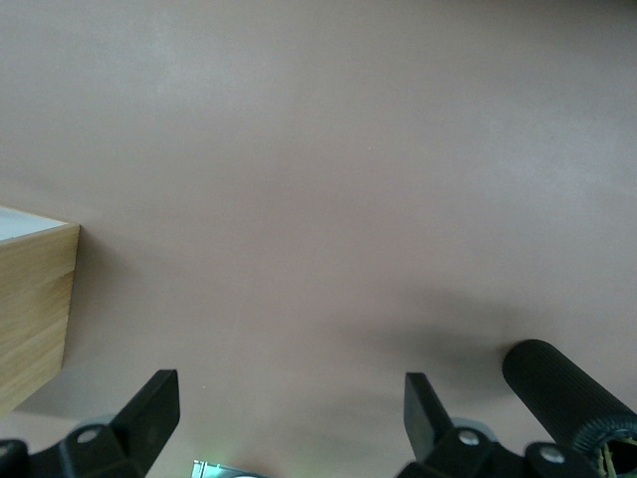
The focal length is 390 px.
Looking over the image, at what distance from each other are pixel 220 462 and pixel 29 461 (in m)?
0.660

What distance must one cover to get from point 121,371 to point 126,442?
610 millimetres

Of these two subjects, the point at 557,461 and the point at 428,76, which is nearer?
the point at 557,461

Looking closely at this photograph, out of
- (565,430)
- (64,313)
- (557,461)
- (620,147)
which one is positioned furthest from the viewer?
(64,313)

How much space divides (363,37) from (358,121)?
0.112 meters

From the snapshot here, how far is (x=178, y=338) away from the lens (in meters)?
0.621

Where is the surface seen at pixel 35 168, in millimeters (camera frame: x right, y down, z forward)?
(-422, -106, 563)

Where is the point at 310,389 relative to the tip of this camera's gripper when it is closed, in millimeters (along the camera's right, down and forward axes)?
(-7, 189, 476)

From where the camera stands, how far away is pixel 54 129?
551 mm

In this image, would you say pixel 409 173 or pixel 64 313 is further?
pixel 64 313

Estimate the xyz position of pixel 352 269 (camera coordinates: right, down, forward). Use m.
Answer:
(0.049, 0.044, 0.594)

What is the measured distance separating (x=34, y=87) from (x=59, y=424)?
548 millimetres

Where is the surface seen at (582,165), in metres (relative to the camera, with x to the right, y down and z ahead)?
(0.383, -0.109, 0.558)

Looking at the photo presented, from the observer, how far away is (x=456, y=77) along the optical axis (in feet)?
1.750

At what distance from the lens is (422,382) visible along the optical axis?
0.136 m

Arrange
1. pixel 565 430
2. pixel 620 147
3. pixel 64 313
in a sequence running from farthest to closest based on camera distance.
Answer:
pixel 64 313 → pixel 620 147 → pixel 565 430

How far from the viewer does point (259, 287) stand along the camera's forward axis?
1.973 ft

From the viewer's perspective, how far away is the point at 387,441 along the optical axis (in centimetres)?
66.0

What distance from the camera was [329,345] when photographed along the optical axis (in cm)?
62.2

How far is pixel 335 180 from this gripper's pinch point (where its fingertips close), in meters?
0.429

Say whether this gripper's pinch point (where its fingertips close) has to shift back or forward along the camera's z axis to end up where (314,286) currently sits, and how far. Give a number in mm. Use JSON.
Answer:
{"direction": "forward", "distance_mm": 437}

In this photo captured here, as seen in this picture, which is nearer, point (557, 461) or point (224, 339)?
point (557, 461)

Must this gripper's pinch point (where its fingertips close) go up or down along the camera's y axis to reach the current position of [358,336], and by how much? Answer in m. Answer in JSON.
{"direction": "down", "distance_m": 0.093}

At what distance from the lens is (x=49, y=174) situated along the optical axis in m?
0.565

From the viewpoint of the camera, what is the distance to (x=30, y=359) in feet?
1.791

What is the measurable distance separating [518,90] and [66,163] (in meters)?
0.659

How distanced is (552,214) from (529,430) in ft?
1.223
